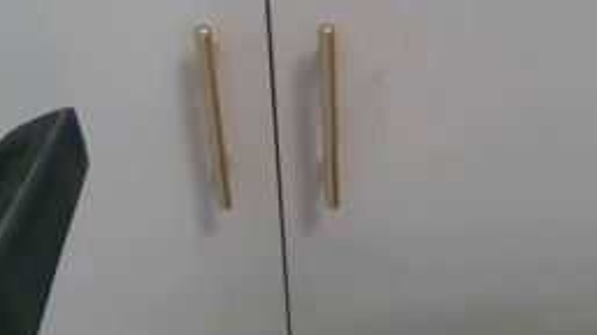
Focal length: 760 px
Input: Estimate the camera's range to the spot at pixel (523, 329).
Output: 0.646 m
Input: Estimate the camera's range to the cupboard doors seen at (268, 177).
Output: 0.550 m
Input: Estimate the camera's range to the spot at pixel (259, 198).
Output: 0.562 m
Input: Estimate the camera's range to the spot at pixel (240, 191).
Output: 0.558 m
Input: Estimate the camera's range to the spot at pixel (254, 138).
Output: 0.529 m
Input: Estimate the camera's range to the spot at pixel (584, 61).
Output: 0.494 m
